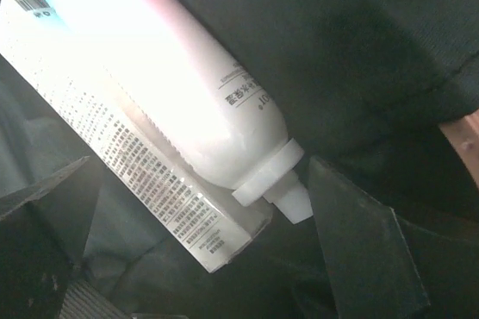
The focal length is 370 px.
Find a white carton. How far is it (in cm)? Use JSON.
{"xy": [208, 222], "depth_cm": 15.6}
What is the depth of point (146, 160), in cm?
16.2
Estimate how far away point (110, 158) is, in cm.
17.3
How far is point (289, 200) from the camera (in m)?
0.144
